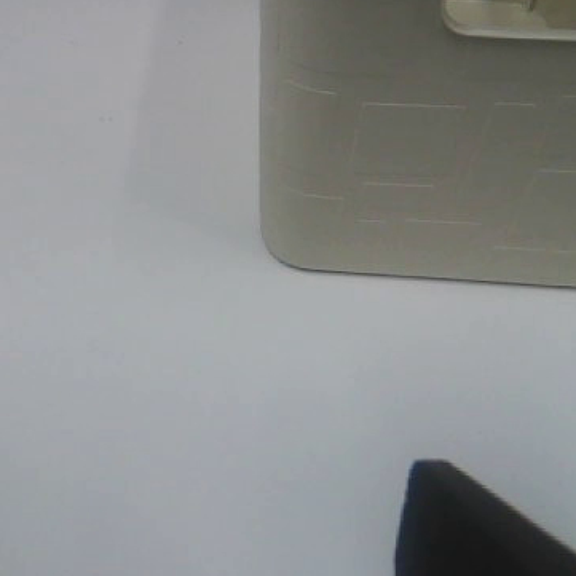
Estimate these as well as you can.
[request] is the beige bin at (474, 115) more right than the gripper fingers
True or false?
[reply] True.
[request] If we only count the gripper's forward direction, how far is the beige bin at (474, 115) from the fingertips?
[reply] 27.7 cm.
